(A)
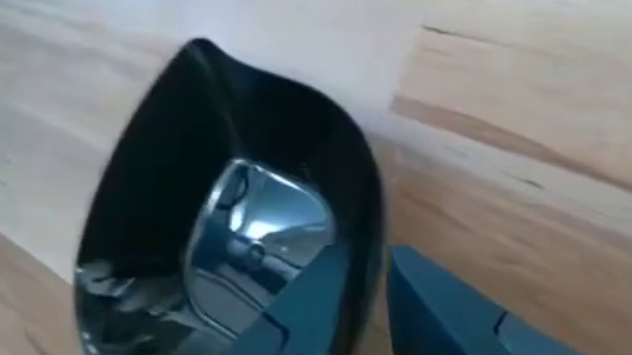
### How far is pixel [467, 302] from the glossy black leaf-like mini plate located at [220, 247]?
Approximately 0.078 m.

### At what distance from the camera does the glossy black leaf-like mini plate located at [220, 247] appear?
The camera is 0.140 m from the glossy black leaf-like mini plate located at [220, 247].

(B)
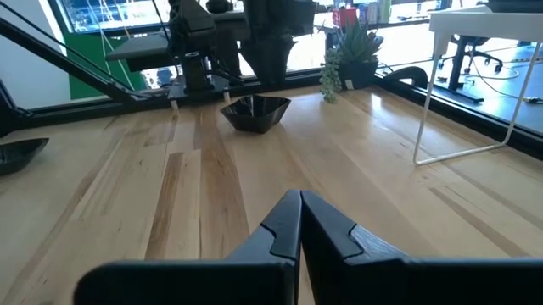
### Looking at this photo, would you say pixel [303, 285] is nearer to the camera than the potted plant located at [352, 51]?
yes

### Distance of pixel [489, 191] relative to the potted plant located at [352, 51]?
Straight line: 0.357 m.

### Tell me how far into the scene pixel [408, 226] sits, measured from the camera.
Roughly 0.234 m.

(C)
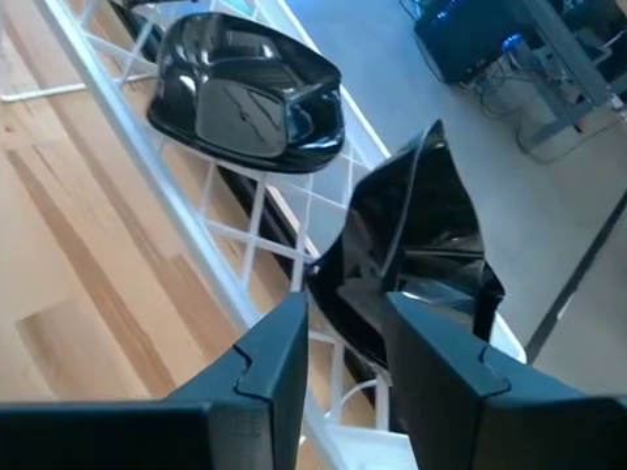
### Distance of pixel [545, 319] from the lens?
2.290 m from the camera.

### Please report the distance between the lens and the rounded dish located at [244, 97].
0.186 m from the camera.

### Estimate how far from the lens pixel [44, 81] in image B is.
That's 2.573 m.

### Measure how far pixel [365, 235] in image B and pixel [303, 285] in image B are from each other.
About 0.147 m apart.

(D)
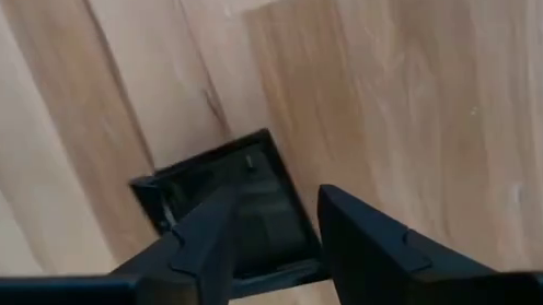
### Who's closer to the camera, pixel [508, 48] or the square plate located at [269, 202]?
I'd say pixel [508, 48].

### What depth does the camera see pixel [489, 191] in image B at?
0.261 m or so.

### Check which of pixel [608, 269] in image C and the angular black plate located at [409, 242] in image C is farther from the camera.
Pixel [608, 269] in image C sits farther back.

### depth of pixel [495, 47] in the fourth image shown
Roughly 0.113 m from the viewpoint.

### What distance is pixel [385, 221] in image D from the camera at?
I'd say 0.080 m.

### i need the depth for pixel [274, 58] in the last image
The depth is 0.126 m.

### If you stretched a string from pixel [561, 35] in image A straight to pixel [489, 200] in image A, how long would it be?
Estimated: 0.044 m.

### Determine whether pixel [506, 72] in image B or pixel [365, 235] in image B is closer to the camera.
Pixel [365, 235] in image B is closer to the camera.

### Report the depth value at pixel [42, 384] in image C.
Close to 0.244 m.

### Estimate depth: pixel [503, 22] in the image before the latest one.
It's about 2.486 m away.

